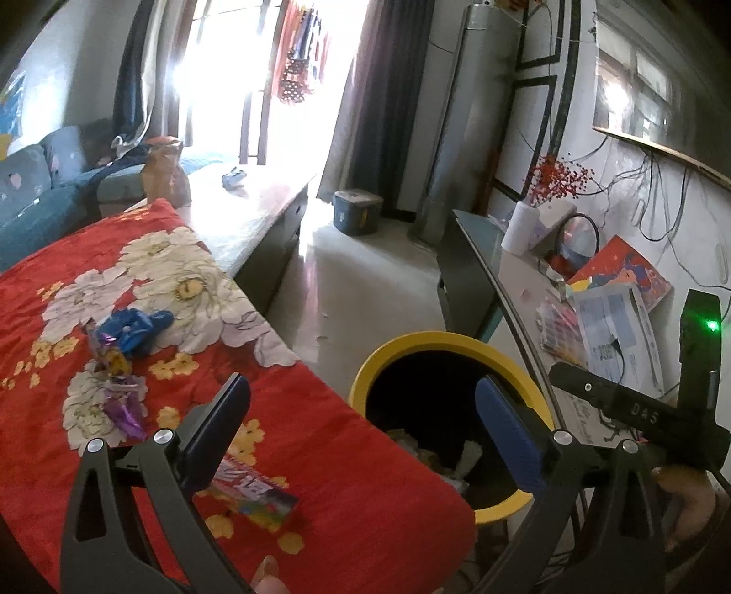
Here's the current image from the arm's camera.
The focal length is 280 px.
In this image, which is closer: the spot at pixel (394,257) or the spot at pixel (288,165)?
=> The spot at pixel (394,257).
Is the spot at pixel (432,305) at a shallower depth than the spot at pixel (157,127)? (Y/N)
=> Y.
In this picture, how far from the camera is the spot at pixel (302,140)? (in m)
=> 2.36 m.
